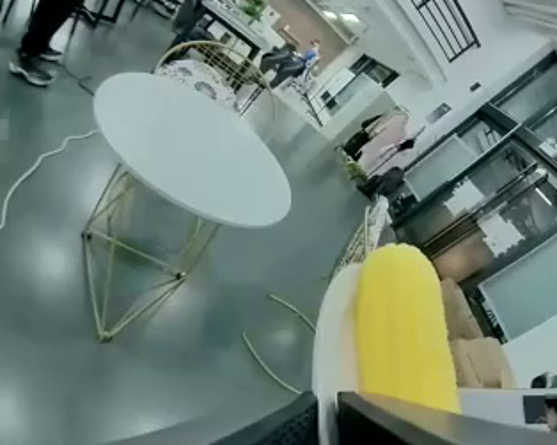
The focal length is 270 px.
camera to the surface at <520, 291> distance pls
Tell me briefly. Answer: The surface at <520, 291> sits about 2.39 m away.
camera to the surface at <476, 130> distance pls
Tell me briefly. Answer: The surface at <476, 130> sits about 3.84 m away.
camera to the surface at <183, 119> distance pls
Tell me briefly. Answer: The surface at <183, 119> sits about 0.62 m away.
